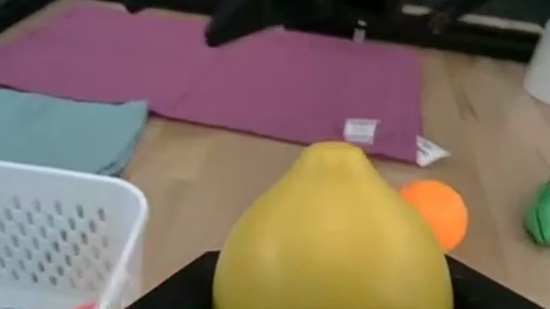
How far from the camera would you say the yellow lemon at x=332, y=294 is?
Measured from the camera, the yellow lemon at x=332, y=294 is 6.4 cm away.
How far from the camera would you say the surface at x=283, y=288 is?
Measured from the camera, the surface at x=283, y=288 is 6.6 cm away.
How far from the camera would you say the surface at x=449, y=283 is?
Measured from the camera, the surface at x=449, y=283 is 8.3 cm away.
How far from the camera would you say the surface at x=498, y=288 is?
Measured from the camera, the surface at x=498, y=288 is 8.3 cm away.
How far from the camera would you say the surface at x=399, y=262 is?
Measured from the camera, the surface at x=399, y=262 is 6.9 cm away.
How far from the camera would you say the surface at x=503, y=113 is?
Measured from the camera, the surface at x=503, y=113 is 52.2 cm away.
